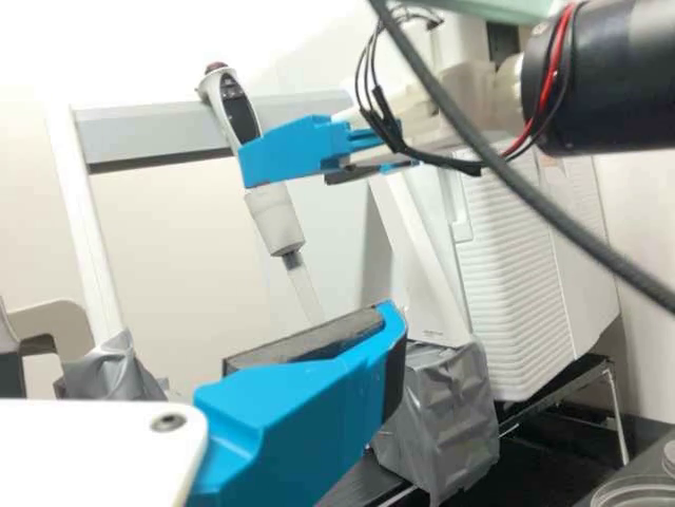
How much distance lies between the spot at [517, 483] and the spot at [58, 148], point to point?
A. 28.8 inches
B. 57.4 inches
A
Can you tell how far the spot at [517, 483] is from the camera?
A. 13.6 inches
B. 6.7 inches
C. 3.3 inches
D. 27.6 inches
D
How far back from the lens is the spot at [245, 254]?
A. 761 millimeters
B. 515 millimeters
A
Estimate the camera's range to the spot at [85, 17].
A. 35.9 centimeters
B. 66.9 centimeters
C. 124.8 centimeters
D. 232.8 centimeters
B
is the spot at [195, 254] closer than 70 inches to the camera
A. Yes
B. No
A
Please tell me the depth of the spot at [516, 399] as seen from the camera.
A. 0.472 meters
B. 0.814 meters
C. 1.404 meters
A
